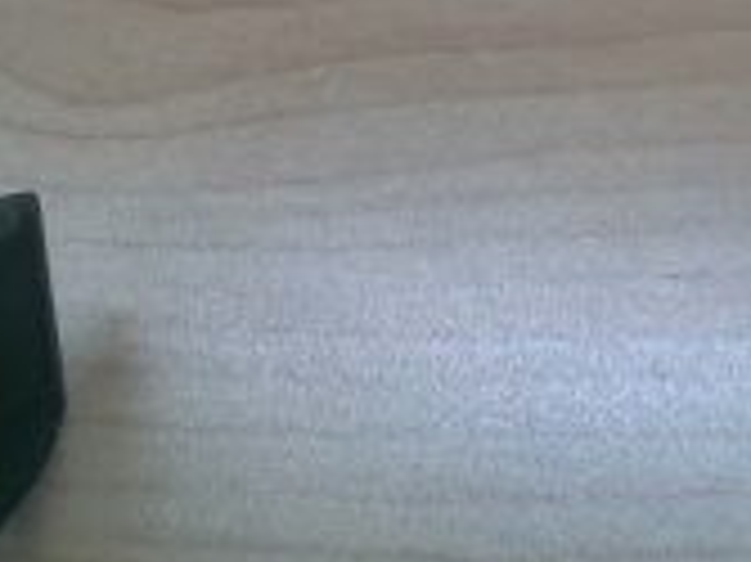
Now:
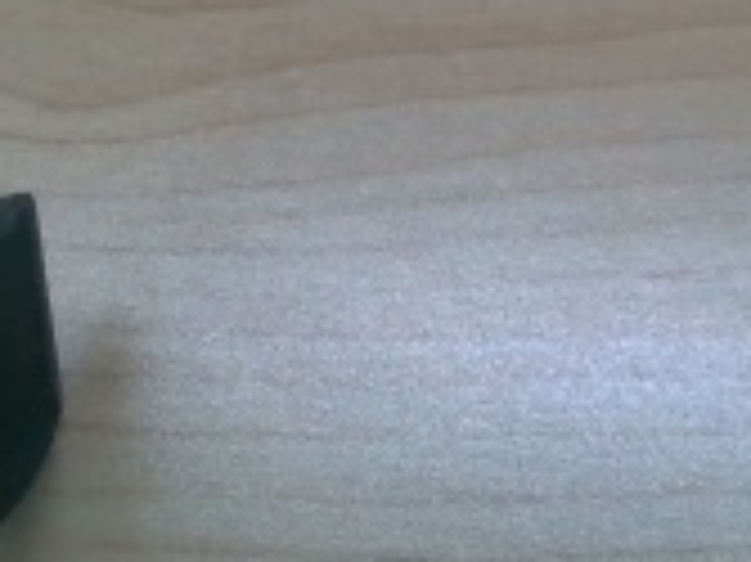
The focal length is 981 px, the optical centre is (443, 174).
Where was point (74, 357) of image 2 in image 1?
[96, 351]
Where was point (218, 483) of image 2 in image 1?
[239, 478]
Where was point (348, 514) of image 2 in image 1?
[369, 511]
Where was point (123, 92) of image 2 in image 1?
[146, 88]
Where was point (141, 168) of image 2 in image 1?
[164, 164]
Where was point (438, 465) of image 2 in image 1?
[459, 463]
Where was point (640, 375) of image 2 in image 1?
[661, 376]
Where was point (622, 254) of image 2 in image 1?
[644, 255]
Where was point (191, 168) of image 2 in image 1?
[213, 165]
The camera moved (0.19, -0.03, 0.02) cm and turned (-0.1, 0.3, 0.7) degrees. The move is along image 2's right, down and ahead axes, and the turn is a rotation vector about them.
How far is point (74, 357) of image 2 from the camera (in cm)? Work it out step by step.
Match in image 1: (96, 351)
Lens distortion: small
With the camera's turn undone = (96, 351) rotated by (0.1, -0.3, -0.7) degrees = (93, 354)
Disparity in x = 93 - 74 = 19 px
Pixels from centre = 93 - 443 = -350 px
Depth = (focal length * move right - pixels from centre * move ahead) / disparity = (981 * 0.19 - (-350) * 0.02) / 19 = (186.39 - (-7)) / 19 = 193.39 / 19 = 10.2 cm
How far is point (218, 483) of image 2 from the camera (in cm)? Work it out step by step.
Match in image 1: (239, 478)
Lens distortion: small
With the camera's turn undone = (239, 478) rotated by (0.1, -0.3, -0.7) degrees = (237, 479)
Disparity in x = 237 - 218 = 19 px
Pixels from centre = 237 - 443 = -206 px
Depth = (focal length * move right - pixels from centre * move ahead) / disparity = (981 * 0.19 - (-206) * 0.02) / 19 = (186.39 - (-4.12)) / 19 = 190.51 / 19 = 10.0 cm
